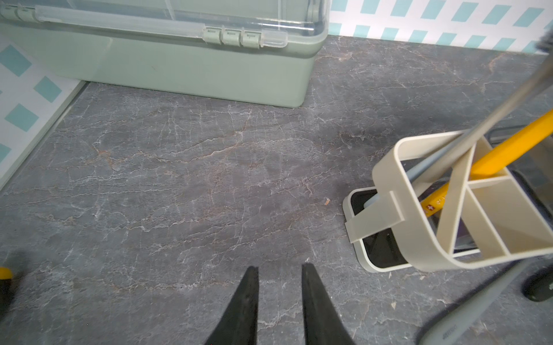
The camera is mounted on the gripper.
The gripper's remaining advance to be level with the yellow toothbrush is 58 mm.
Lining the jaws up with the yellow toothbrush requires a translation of 148 mm right and 29 mm up.
